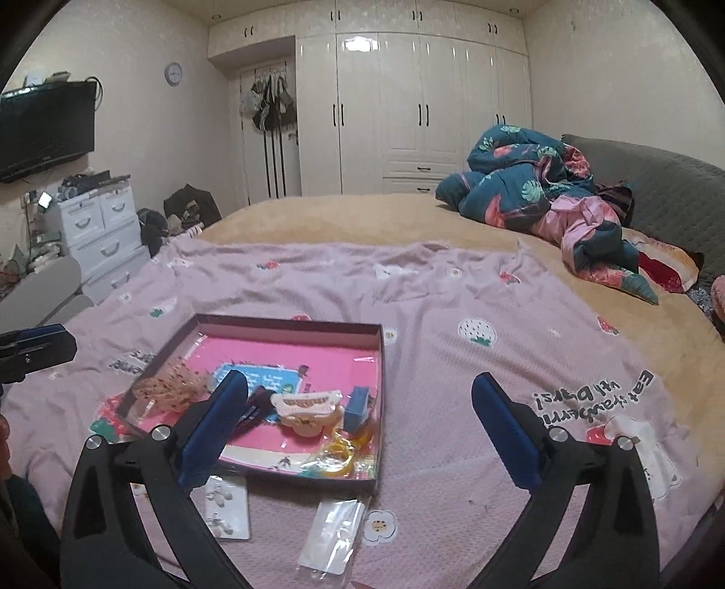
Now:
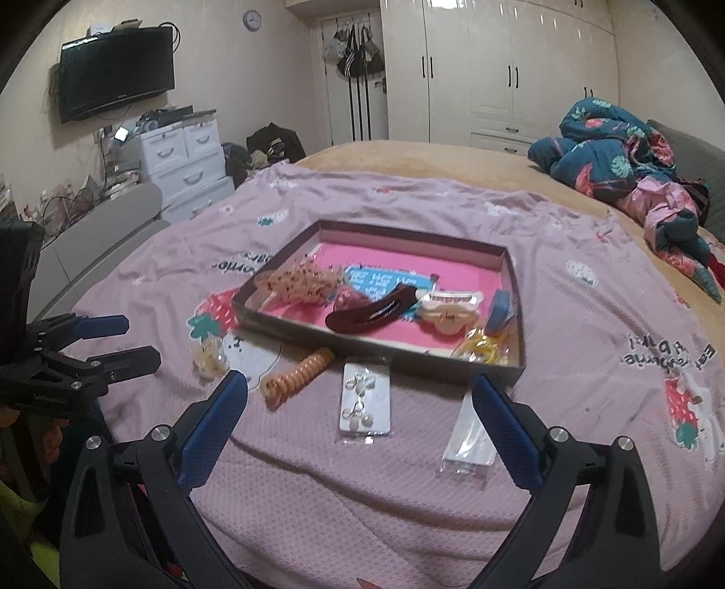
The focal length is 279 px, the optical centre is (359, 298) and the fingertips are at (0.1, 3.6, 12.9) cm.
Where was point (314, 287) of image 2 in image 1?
[182, 395]
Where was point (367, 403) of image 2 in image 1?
[227, 513]
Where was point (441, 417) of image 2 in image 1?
[298, 524]
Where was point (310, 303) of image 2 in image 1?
[181, 412]
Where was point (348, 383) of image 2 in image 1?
[209, 494]
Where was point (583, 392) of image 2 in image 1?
[468, 480]
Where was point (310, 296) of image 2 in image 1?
[180, 404]
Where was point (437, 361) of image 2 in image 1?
[281, 476]
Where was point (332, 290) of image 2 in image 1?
[200, 396]
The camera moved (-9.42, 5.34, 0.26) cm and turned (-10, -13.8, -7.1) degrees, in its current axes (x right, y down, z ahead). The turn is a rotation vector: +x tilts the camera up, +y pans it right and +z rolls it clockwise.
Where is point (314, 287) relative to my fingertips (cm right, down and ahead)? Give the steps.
In image 1: (182, 395)
Lens distortion: too large to triangulate
Depth ≈ 31.1 cm
Right of the camera = (x - centre x) · depth / focal length = (314 - 359) · 31.1 / 279 = -5.0 cm
Down from the camera = (y - centre y) · depth / focal length = (287 - 298) · 31.1 / 279 = -1.2 cm
From the fingertips = (right, down, depth) - fingertips = (-5.0, -1.2, 31.1) - (0.1, 3.6, 12.9) = (-5.1, -4.8, 18.2) cm
Between the fingers? no
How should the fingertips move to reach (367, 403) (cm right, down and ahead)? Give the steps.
In image 1: (227, 513)
Lens distortion: too large to triangulate
Depth ≈ 21.5 cm
Right of the camera ≈ 0.7 cm
Down from the camera ≈ 8.6 cm
From the fingertips = (right, down, depth) - fingertips = (0.7, 8.6, 21.5) - (0.1, 3.6, 12.9) = (0.6, 5.0, 8.6) cm
Between the fingers? no
